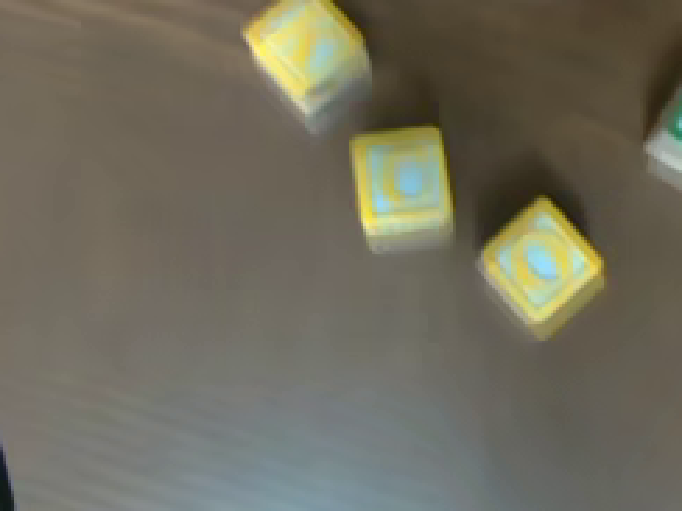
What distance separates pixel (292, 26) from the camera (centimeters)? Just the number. 30.3
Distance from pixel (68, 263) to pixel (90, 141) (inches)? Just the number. 1.8
